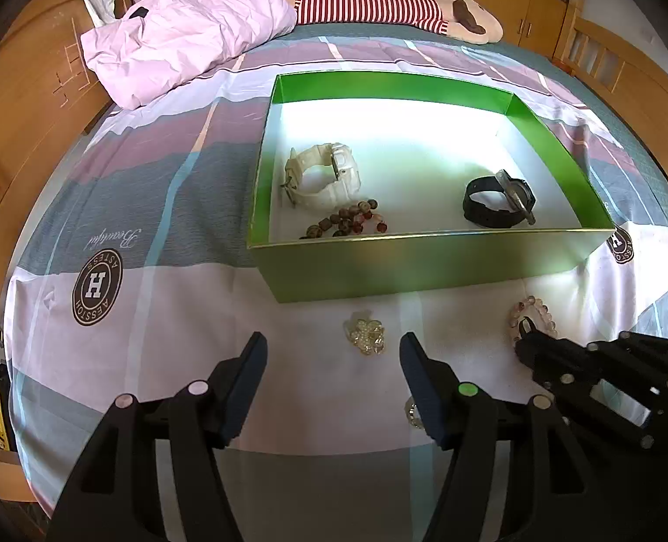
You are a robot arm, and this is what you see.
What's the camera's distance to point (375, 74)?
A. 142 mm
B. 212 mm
B. 212 mm
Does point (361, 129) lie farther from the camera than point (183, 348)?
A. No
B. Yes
B. Yes
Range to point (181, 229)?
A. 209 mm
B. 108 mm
A. 209 mm
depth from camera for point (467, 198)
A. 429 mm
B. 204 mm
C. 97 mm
B. 204 mm
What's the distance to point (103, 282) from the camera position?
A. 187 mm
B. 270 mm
A. 187 mm
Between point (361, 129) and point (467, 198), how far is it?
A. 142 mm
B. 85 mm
A. 142 mm
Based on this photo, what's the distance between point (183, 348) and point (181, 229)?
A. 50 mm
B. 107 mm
B. 107 mm
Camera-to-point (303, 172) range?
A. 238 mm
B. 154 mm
A. 238 mm
